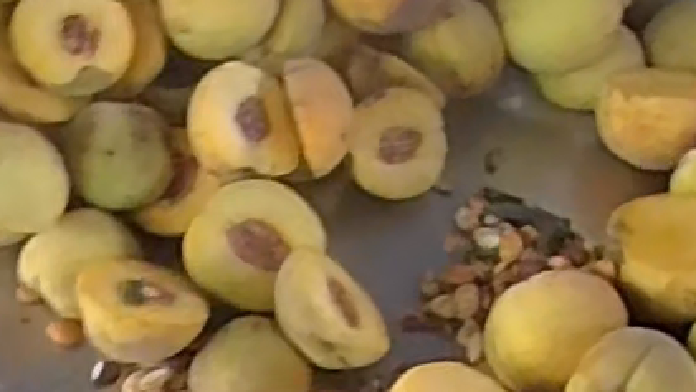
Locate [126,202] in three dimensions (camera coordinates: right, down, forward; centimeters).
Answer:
(-12.3, 0.4, 54.4)

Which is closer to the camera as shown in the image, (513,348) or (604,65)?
(513,348)

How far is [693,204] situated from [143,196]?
299mm

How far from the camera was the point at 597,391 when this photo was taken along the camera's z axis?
0.460m

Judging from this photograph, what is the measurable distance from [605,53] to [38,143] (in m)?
0.346

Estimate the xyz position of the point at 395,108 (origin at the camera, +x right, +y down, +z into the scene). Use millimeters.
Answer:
(27, -51, 584)

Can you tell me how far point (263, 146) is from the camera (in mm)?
534

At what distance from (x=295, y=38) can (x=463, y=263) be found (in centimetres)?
16.5

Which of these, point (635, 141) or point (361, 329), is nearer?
point (361, 329)

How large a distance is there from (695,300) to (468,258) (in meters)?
0.120

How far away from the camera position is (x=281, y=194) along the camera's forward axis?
53.9 cm

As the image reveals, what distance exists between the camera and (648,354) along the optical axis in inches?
18.04

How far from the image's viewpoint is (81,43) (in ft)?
1.771

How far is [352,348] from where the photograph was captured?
1.605 ft

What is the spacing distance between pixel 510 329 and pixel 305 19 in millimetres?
222

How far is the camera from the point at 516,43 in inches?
25.22

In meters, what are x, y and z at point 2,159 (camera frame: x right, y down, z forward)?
(-0.176, -0.019, 0.493)

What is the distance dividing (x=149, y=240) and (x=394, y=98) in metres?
0.164

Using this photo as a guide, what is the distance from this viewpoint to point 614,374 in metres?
0.456

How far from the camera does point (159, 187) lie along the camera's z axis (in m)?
0.557

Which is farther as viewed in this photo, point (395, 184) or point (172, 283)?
point (395, 184)
